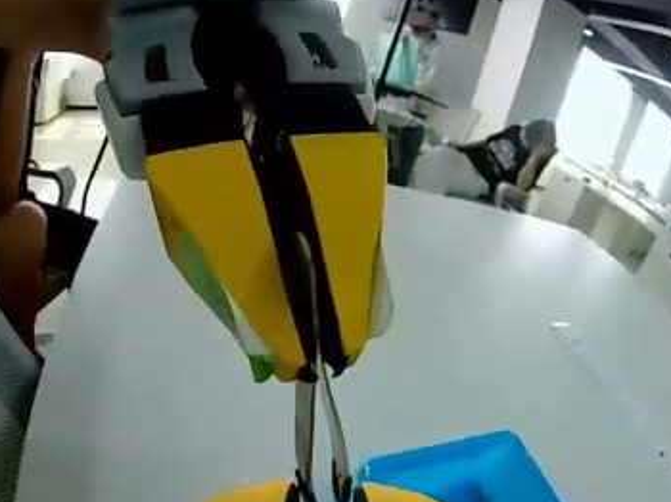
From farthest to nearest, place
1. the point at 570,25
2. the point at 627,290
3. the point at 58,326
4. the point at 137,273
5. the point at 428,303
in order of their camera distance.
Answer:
the point at 570,25, the point at 627,290, the point at 428,303, the point at 137,273, the point at 58,326

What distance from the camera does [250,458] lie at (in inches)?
9.01

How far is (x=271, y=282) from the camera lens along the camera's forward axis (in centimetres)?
7.9

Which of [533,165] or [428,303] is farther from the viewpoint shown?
[533,165]

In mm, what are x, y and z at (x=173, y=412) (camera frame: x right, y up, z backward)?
(-110, -107, -243)

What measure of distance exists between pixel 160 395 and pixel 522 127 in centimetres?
240.2

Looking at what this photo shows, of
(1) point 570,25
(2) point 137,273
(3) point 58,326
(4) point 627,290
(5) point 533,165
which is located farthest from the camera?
(1) point 570,25

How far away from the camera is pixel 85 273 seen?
345 mm

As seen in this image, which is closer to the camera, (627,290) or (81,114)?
(627,290)

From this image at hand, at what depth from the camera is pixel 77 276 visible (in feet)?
1.10

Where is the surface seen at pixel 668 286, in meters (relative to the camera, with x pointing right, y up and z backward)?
(2.074, -0.138, -1.897)

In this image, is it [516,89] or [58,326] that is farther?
[516,89]

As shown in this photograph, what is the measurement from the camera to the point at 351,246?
0.09 meters

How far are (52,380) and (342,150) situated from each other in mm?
269

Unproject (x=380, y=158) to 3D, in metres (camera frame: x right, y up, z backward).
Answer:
(0.011, 0.023, -0.097)

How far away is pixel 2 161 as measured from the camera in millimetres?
461

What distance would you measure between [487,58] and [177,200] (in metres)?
4.65

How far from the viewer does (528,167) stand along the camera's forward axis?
2.09 metres

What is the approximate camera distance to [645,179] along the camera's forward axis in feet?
13.71

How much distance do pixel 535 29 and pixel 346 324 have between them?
14.358 ft

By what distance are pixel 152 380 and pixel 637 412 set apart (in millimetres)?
528

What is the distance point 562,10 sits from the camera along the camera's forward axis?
3157 millimetres

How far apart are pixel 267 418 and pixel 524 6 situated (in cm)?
456.3
